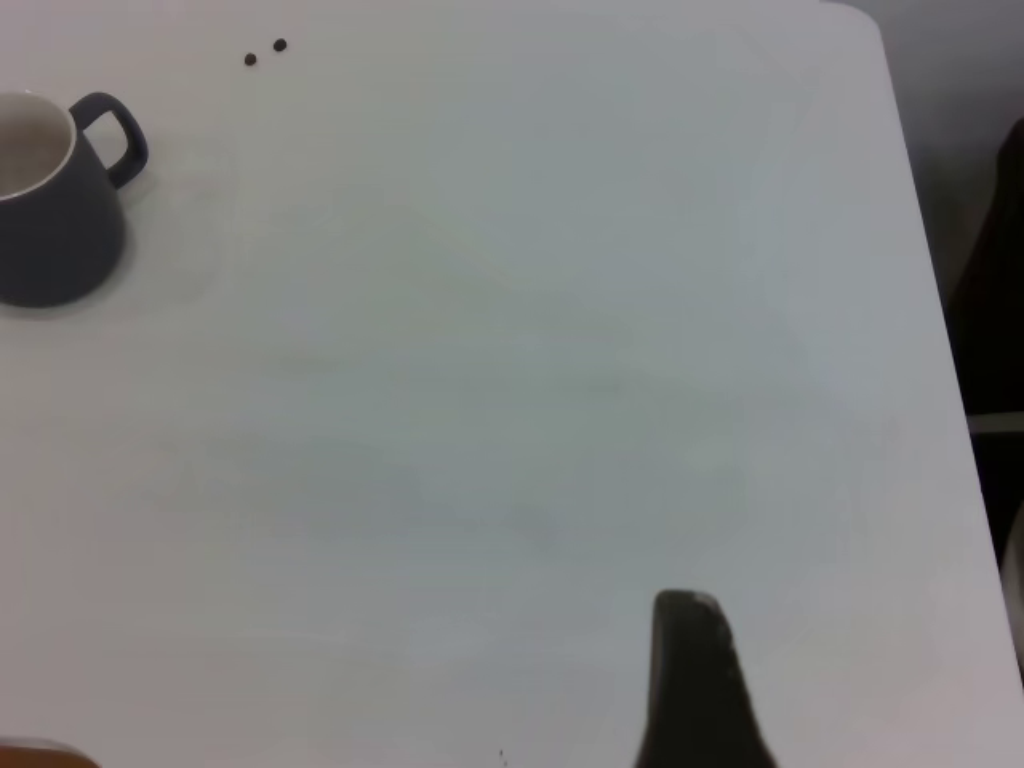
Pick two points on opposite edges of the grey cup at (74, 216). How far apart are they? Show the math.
Real size ~ 10.5 cm
Opposite edges: (74, 104), (74, 300)
Size in the image = 300 - 104 = 196 px
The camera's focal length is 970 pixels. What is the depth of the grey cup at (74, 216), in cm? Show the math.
Distance from the camera = focal length * real size / size in the image = 970 * 10.5 / 196 = 52.0 cm
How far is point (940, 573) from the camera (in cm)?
48.4
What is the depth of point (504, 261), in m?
0.568
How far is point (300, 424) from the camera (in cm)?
51.0
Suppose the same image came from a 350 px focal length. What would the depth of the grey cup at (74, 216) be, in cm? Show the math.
Distance from the camera = focal length * real size / size in the image = 350 * 10.5 / 196 = 18.8 cm
